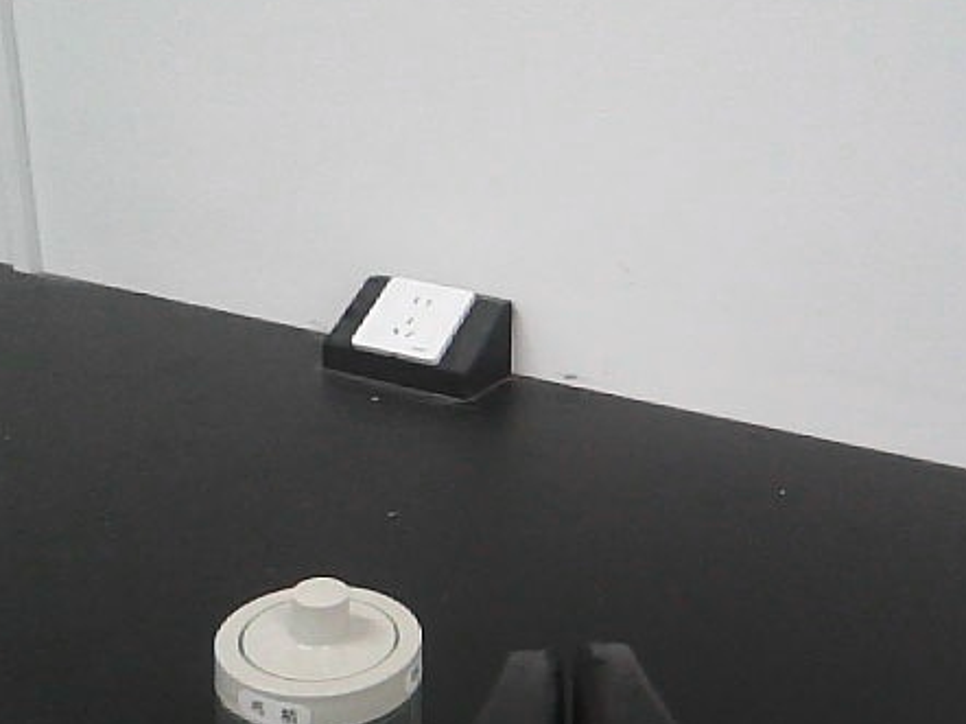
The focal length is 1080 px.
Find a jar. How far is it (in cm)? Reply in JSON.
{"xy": [320, 661], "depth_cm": 42.0}
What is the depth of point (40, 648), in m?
0.558
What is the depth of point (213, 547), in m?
0.664
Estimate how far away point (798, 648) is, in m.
0.608
